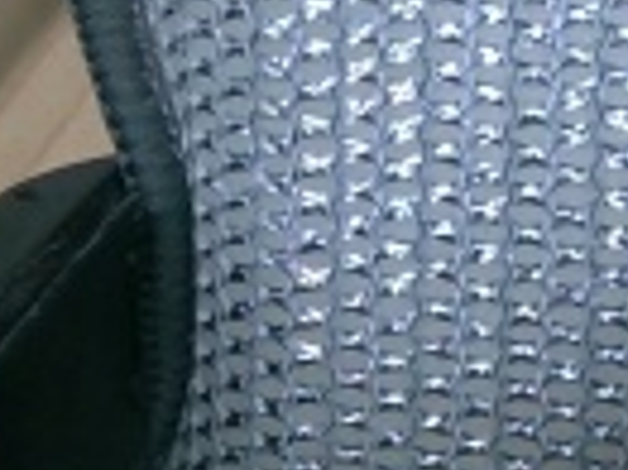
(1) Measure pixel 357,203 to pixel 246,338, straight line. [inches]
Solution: 0.6in
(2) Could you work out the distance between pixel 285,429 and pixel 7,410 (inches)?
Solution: 0.9in
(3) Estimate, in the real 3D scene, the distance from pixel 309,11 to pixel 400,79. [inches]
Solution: 0.3in
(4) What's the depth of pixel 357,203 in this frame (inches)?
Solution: 3.1in
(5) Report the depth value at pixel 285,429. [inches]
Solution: 3.3in
